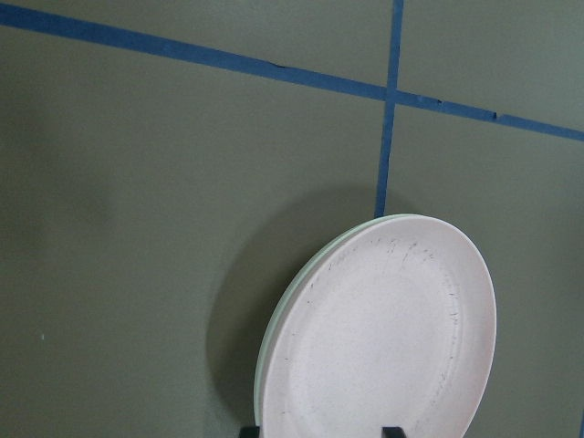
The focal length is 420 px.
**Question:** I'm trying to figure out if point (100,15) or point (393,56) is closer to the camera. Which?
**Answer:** point (100,15)

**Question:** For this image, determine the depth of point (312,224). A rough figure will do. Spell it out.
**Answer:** thirty centimetres

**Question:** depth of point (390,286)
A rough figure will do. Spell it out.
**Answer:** thirty-two centimetres

